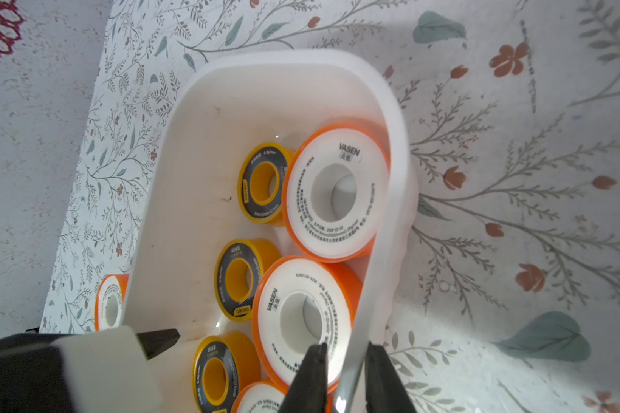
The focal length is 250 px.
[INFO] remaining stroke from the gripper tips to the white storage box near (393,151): 25 millimetres
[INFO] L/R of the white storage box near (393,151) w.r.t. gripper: right
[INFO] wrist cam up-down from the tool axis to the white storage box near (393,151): 68 millimetres up
